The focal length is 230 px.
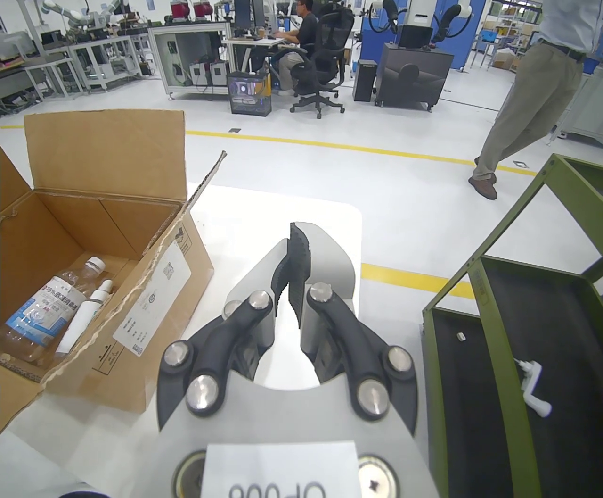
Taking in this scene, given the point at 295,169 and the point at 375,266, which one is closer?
the point at 375,266

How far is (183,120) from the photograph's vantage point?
0.943 feet

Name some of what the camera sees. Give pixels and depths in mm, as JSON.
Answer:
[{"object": "green cart", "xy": [509, 329], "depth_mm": 503}, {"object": "box", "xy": [108, 155], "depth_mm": 318}, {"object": "labelled bottle", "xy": [48, 307], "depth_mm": 319}]

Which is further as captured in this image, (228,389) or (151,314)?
(151,314)

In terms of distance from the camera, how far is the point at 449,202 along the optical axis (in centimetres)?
155.1

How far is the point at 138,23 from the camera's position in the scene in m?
3.937

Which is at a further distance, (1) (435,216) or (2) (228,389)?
(1) (435,216)

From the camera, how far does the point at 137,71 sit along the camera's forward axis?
154.72 inches

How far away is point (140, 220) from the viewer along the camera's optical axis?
359 mm

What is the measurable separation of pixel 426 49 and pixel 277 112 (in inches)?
74.20

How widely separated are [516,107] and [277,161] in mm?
1626

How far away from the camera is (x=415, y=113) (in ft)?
8.972

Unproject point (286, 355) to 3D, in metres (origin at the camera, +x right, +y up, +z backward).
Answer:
(-0.009, -0.170, -0.332)

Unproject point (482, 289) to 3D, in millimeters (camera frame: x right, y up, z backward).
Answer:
(516, -133, -582)

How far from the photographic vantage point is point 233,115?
8.542ft

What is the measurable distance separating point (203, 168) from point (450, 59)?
299.1 centimetres

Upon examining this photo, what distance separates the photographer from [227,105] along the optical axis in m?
2.837

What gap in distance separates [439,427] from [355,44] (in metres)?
4.651
